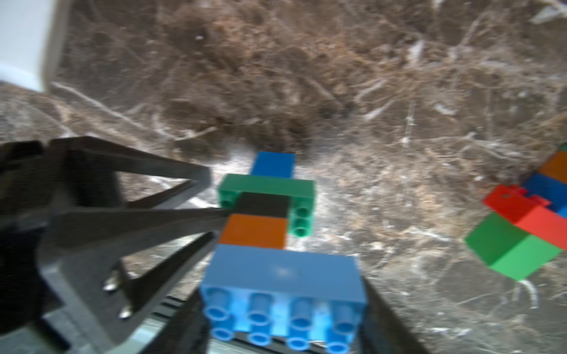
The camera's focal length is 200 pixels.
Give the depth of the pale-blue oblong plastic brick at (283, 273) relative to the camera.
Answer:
~8.1 cm
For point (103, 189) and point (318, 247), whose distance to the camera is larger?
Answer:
point (318, 247)
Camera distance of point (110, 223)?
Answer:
~8.2 cm
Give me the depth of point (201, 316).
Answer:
~7.9 cm
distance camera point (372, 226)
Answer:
~19.9 cm
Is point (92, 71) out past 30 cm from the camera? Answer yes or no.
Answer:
no
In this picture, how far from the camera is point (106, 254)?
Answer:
~7.7 cm
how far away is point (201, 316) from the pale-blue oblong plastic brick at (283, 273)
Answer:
~3.5 cm
